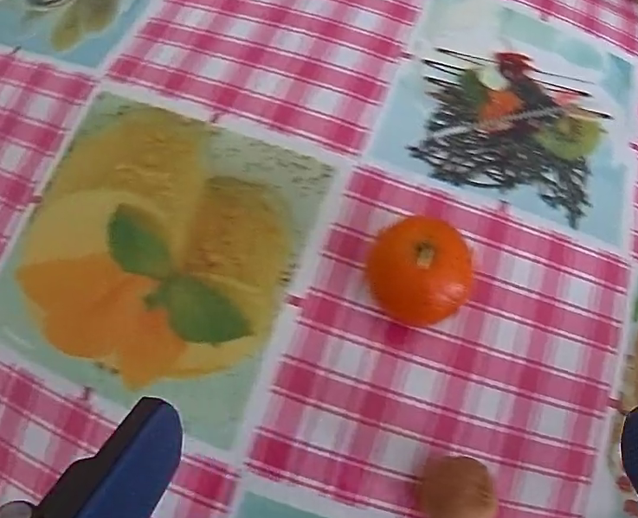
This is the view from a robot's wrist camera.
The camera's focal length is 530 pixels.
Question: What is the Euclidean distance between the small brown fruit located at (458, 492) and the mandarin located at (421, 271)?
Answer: Around 0.071 m.

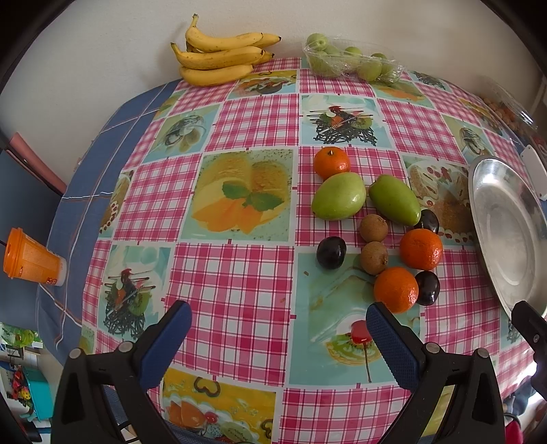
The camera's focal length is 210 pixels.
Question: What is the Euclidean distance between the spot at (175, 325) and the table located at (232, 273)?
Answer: Around 0.102 m.

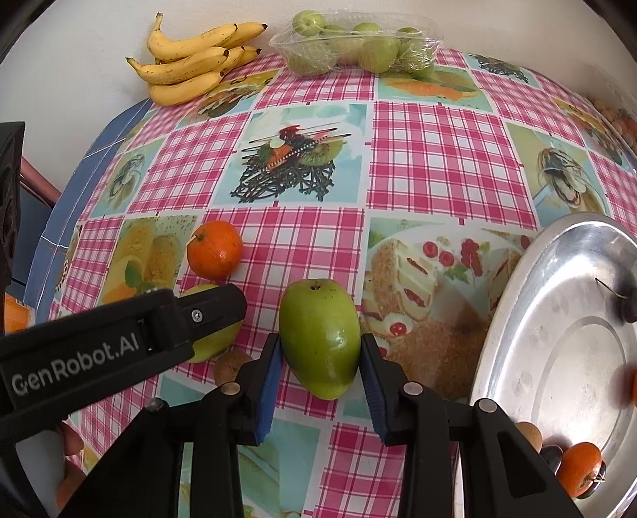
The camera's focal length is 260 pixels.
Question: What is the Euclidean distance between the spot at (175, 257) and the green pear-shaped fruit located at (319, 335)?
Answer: Around 0.140 m.

